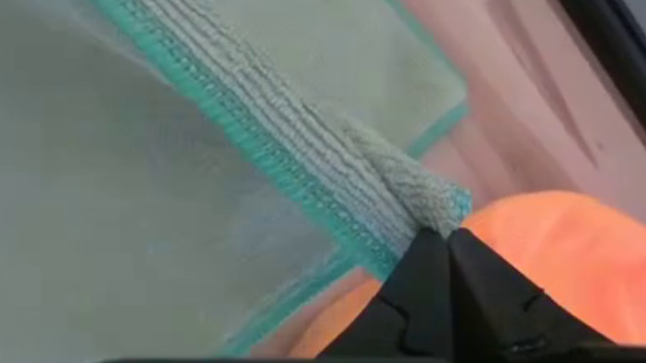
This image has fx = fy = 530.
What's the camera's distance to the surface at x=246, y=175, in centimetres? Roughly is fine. Depth: 21 cm.
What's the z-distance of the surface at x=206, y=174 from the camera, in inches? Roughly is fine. Close to 8 in.
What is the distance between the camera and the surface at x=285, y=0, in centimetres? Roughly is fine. Maybe 23 cm.
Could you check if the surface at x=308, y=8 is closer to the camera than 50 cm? yes
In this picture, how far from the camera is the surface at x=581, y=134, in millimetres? The depth is 265 mm.
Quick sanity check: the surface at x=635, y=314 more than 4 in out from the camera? yes
